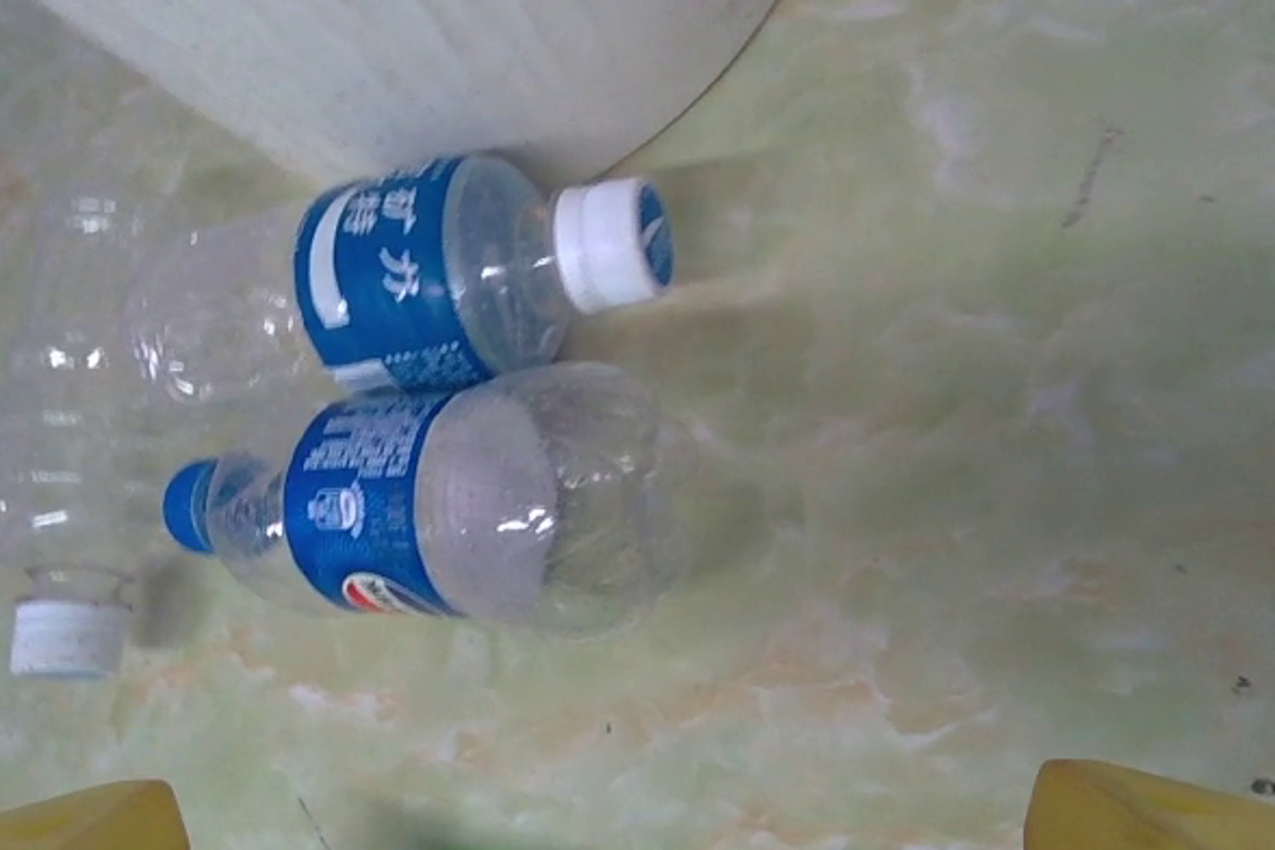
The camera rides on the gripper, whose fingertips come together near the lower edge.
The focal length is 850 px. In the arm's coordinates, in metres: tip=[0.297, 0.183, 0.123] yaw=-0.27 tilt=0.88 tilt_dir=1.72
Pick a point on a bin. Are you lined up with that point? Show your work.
Bin: at (387, 48)
Where the gripper would land, going straight down: (824, 795)
Offset right in the image ≈ -0.064 m
Offset up in the image ≈ 0.167 m
Image right, in the arm's axes = (cos(yaw), sin(yaw)) = (cos(-0.27), sin(-0.27)) = (0.964, -0.267)
Image up, in the arm's axes = (-sin(yaw), cos(yaw)) = (0.267, 0.964)
Move = offset right × image right + offset up × image up = -0.064 × (0.964, -0.267) + 0.167 × (0.267, 0.964) = (-0.017, 0.178) m
Target = tip + move = (0.297, 0.183) + (-0.017, 0.178) = (0.280, 0.361) m
Distance to move = √((-0.017)² + 0.178²) = 0.179 m
Lined up (within 0.02 m)? 0.179 ≥ 0.02, so no
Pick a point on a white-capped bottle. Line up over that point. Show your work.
White-capped bottle: at (430, 265)
Where the gripper would land, going straight down: (824, 795)
Offset right in the image ≈ -0.064 m
Offset up in the image ≈ 0.118 m
Image right, in the arm's axes = (cos(yaw), sin(yaw)) = (cos(-0.27), sin(-0.27)) = (0.964, -0.267)
Image up, in the arm's axes = (-sin(yaw), cos(yaw)) = (0.267, 0.964)
Move = offset right × image right + offset up × image up = -0.064 × (0.964, -0.267) + 0.118 × (0.267, 0.964) = (-0.030, 0.131) m
Target = tip + move = (0.297, 0.183) + (-0.030, 0.131) = (0.267, 0.314) m
Distance to move = √((-0.030)² + 0.131²) = 0.134 m
Lined up to begin with (within 0.02 m)? 0.134 ≥ 0.02, so no
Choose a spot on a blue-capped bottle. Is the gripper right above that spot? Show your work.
Blue-capped bottle: at (462, 504)
Where the gripper would land, going straight down: (824, 795)
Offset right in the image ≈ -0.055 m
Offset up in the image ≈ 0.060 m
Image right, in the arm's axes = (cos(yaw), sin(yaw)) = (cos(-0.27), sin(-0.27)) = (0.964, -0.267)
Image up, in the arm's axes = (-sin(yaw), cos(yaw)) = (0.267, 0.964)
Move = offset right × image right + offset up × image up = -0.055 × (0.964, -0.267) + 0.060 × (0.267, 0.964) = (-0.037, 0.073) m
Target = tip + move = (0.297, 0.183) + (-0.037, 0.073) = (0.260, 0.256) m
Distance to move = √((-0.037)² + 0.073²) = 0.082 m
Lined up (within 0.02 m)? 0.082 ≥ 0.02, so no
